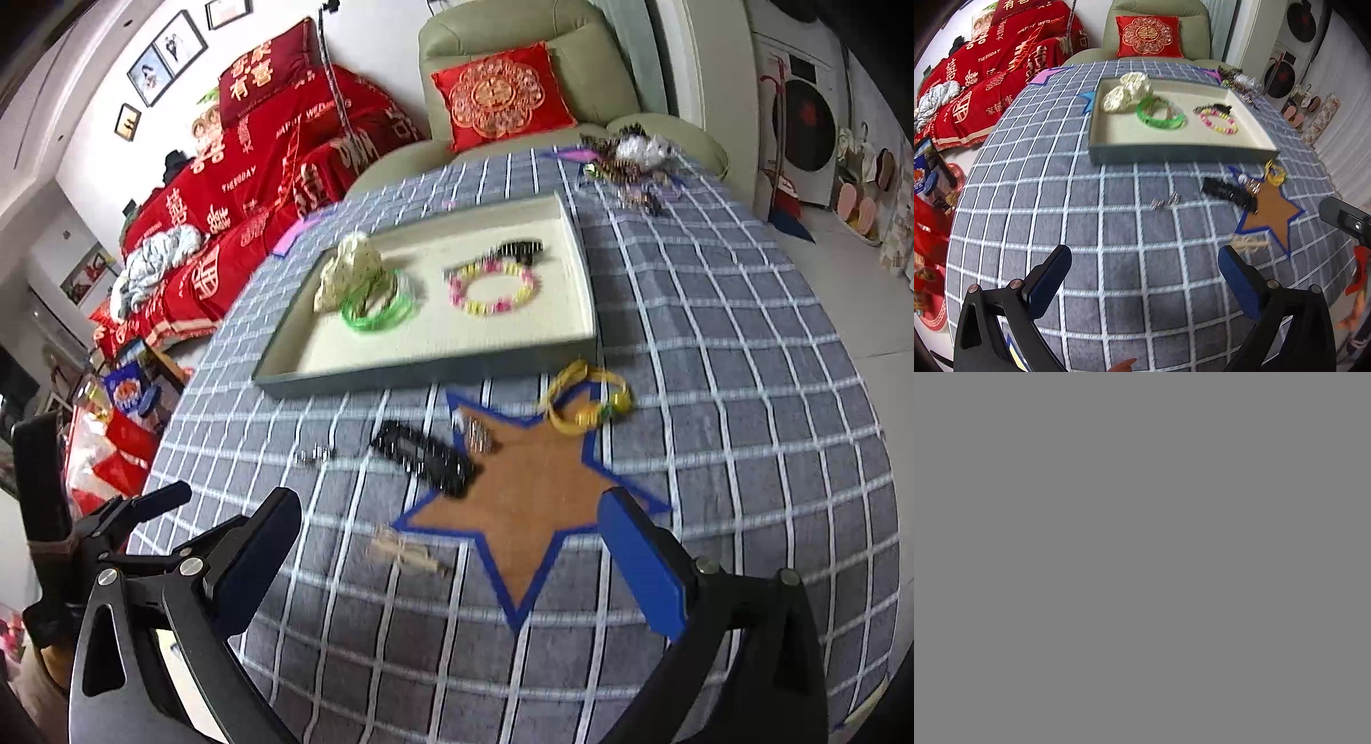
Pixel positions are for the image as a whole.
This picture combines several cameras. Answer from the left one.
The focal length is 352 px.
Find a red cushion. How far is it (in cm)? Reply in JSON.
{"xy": [503, 103], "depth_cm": 79.8}
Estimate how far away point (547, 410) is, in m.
0.213
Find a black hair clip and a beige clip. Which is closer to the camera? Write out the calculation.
Black hair clip: at (426, 452), depth ≈ 22.2 cm
Beige clip: at (408, 552), depth ≈ 19.2 cm
Depths: 19.2 < 22.2
Answer: beige clip
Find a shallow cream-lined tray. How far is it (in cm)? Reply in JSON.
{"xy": [423, 374], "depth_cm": 24.5}
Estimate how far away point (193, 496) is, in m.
0.287
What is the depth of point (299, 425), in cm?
28.3
